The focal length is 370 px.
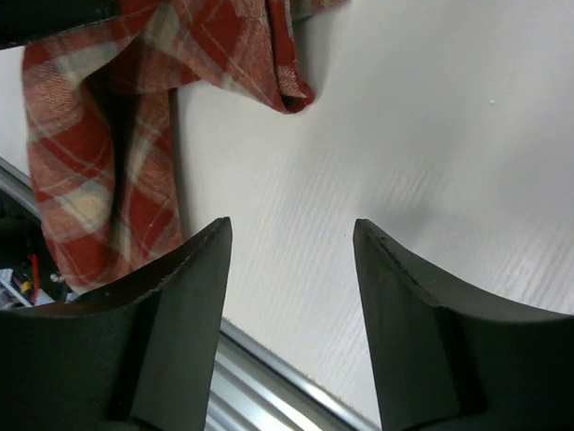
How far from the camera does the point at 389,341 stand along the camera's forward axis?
10.2cm

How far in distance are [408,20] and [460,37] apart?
0.040 meters

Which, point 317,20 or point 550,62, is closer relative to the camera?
point 550,62

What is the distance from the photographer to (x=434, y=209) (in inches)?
9.84

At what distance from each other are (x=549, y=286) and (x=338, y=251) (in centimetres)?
13.7

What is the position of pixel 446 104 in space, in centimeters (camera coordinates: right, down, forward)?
(11.0, -7.6, 24.9)

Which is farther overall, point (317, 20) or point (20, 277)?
point (20, 277)

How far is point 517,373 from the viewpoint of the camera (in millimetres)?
45

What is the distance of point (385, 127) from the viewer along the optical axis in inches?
10.50

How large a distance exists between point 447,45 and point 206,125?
210mm

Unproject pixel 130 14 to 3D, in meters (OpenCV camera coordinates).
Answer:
(-0.106, -0.136, 0.246)

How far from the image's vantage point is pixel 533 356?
4.2 cm

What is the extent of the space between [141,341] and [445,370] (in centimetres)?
5.8

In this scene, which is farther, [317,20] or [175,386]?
[317,20]

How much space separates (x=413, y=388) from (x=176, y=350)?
0.058 m

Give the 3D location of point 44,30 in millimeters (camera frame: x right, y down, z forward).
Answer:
(-143, -109, 215)

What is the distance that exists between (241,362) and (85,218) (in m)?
0.195

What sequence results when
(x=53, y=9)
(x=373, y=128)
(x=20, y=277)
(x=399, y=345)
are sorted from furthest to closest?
(x=20, y=277)
(x=373, y=128)
(x=53, y=9)
(x=399, y=345)

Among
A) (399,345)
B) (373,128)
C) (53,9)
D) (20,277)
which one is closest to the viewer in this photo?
(399,345)

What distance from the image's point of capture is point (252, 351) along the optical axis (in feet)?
1.024

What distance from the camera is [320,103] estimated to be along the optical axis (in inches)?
11.43

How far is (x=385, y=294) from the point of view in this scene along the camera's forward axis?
0.346 feet

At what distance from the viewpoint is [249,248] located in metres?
0.316
